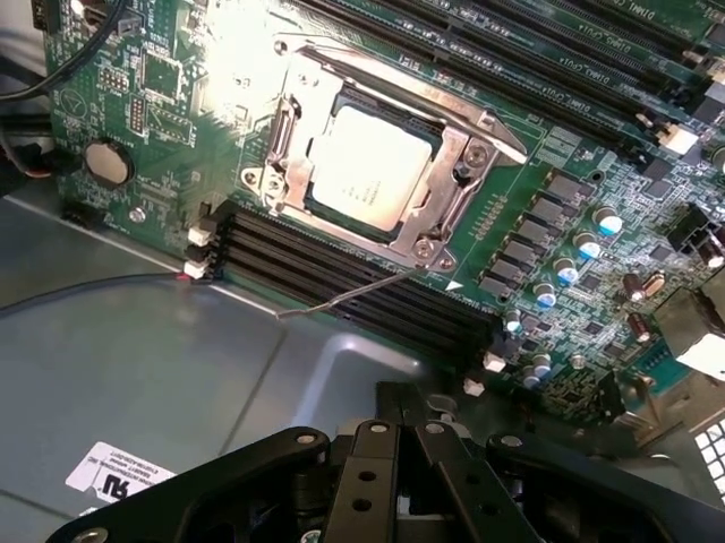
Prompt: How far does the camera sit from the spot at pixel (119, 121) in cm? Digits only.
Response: 19.4

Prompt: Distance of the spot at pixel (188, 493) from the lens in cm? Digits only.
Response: 8.1

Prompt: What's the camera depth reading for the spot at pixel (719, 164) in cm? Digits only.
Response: 15.1

